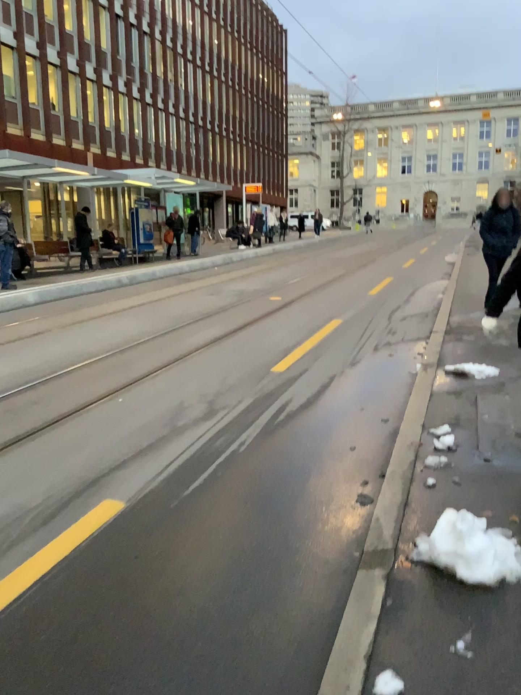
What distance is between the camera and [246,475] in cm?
354

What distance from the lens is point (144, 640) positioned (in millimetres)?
2152

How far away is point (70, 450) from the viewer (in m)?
4.03

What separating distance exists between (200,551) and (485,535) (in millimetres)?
1275

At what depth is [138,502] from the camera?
3236 mm

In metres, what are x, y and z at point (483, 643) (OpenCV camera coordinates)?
(0.75, 1.02, 1.95)

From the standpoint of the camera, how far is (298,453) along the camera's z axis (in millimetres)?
3828

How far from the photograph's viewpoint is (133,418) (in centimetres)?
474

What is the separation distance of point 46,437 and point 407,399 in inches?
113

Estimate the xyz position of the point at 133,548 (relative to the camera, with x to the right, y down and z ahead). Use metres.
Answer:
(-0.61, 1.00, 2.77)

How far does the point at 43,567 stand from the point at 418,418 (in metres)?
2.70

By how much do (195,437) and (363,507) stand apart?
1574 millimetres

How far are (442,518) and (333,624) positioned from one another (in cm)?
68

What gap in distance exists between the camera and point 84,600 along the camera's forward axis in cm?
240

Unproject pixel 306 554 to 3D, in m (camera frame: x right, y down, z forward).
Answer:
(0.22, 0.99, 2.67)

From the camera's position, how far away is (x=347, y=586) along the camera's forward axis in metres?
2.40

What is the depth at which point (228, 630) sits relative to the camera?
2.19 meters
